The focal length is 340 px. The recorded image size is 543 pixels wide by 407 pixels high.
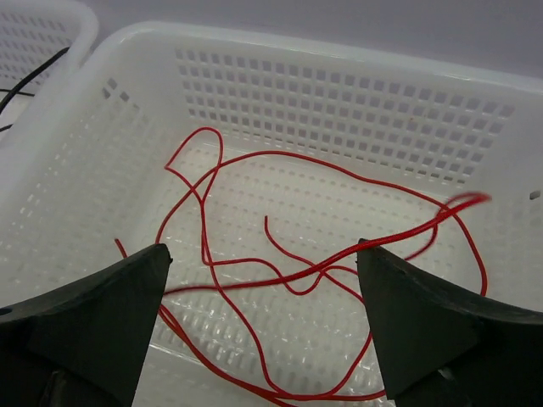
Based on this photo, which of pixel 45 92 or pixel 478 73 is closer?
pixel 478 73

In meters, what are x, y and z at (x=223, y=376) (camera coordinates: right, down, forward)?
(-0.035, 0.121, 0.237)

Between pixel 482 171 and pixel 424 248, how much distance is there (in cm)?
7.3

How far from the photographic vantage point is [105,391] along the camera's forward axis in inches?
3.69

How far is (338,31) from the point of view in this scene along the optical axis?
0.226 meters

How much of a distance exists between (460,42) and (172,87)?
0.715ft

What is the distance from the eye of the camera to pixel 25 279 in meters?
0.217

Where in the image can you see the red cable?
[322,264]

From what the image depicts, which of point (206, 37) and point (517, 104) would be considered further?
point (206, 37)

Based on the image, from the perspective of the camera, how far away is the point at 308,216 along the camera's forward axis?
0.284m

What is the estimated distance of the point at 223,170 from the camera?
31.0cm

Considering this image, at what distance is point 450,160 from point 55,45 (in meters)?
0.359

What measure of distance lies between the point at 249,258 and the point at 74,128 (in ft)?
0.526

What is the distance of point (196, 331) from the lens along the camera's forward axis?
25.3 cm

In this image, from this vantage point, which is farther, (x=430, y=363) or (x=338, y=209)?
(x=338, y=209)

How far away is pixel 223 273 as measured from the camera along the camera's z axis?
271mm

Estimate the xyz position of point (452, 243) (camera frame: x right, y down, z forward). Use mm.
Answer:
(142, 30, 263)

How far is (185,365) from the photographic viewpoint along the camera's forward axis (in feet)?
0.800
